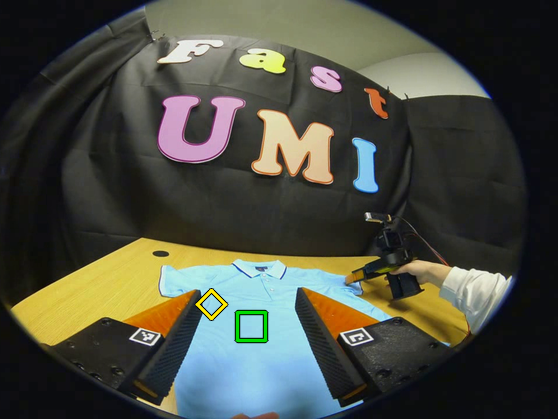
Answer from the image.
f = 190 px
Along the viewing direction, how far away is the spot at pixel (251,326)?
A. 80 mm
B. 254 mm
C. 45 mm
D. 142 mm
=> B
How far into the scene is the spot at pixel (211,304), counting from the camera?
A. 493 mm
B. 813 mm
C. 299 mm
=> C
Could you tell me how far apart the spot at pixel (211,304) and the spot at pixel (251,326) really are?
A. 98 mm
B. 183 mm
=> A
